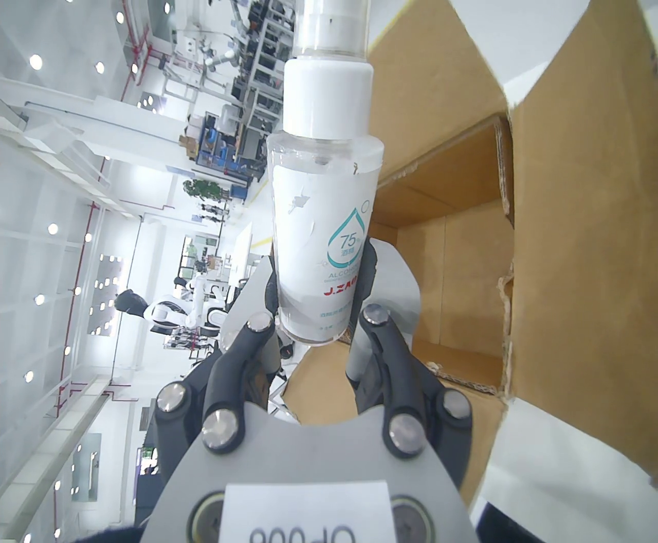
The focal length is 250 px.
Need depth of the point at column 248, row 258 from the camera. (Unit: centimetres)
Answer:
around 221.6 centimetres
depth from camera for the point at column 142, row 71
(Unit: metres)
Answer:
around 5.741 metres
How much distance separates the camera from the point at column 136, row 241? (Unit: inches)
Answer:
around 272.0 inches
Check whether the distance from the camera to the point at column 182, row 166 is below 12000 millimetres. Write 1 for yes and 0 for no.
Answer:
1
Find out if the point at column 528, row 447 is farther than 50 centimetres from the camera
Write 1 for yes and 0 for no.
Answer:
0
